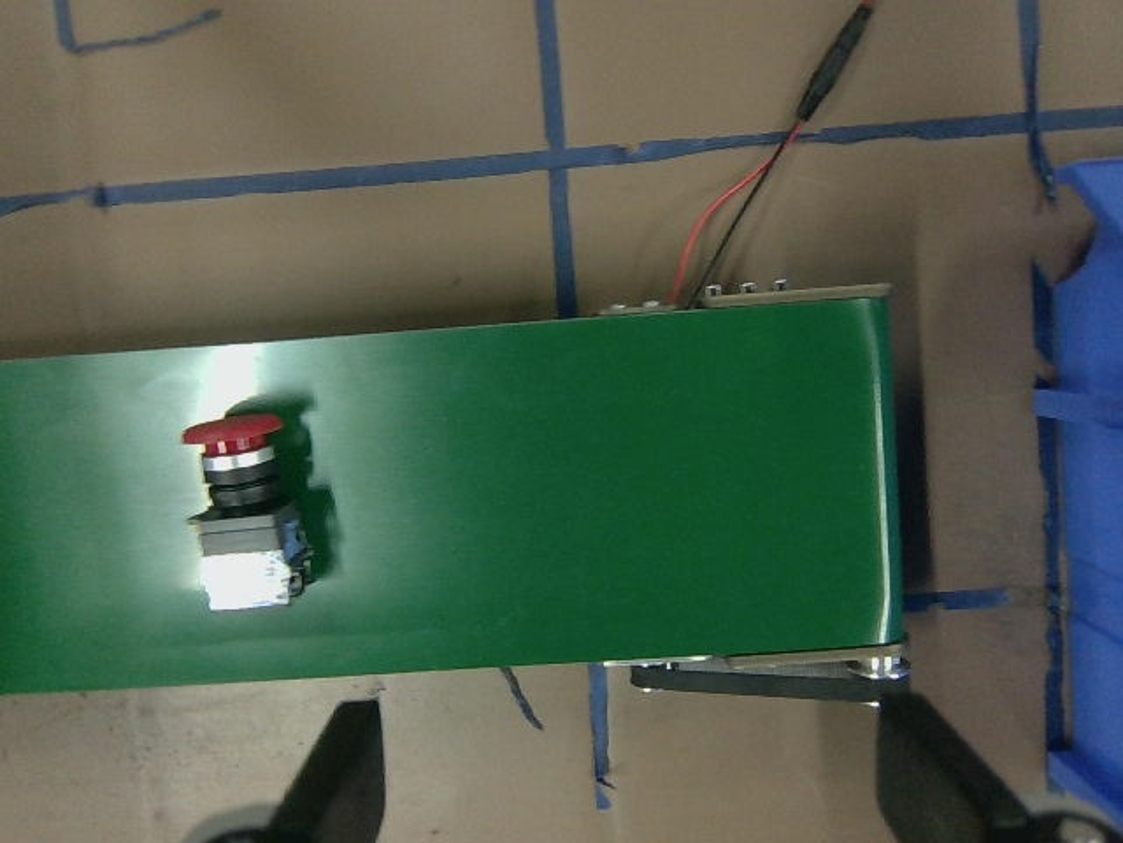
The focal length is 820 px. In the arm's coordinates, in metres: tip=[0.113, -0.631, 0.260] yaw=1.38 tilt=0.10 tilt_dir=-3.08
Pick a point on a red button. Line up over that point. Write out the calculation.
Red button: at (236, 434)
Spot straight below the gripper: (605, 545)
Error right in the picture ~ -0.152 m
Error up in the picture ~ 0.053 m
Picture right, in the arm's axes = (cos(yaw), sin(yaw)) = (cos(1.38), sin(1.38)) = (0.190, 0.982)
Picture up, in the arm's axes = (-sin(yaw), cos(yaw)) = (-0.982, 0.190)
Move = error right * picture right + error up * picture up = -0.152 * (0.190, 0.982) + 0.053 * (-0.982, 0.190) = (-0.081, -0.139) m
Target = tip + move = (0.113, -0.631) + (-0.081, -0.139) = (0.032, -0.770) m
Distance to move = sqrt((-0.081)**2 + (-0.139)**2) = 0.161 m
Lined up already (within 0.02 m)? 0.161 >= 0.02, so no
